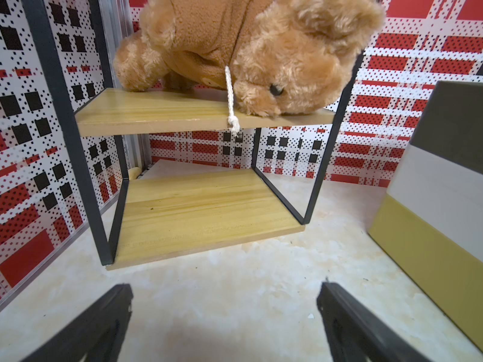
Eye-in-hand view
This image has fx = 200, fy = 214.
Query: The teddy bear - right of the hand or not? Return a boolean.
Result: True
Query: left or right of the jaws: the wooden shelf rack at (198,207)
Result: left
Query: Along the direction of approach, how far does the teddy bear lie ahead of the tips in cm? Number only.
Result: 14.8
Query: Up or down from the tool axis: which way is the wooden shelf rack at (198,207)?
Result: down
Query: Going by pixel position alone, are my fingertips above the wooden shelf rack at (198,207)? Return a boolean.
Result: False
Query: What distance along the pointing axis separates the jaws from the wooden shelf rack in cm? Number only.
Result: 23.3
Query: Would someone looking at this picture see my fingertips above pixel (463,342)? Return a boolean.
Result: True
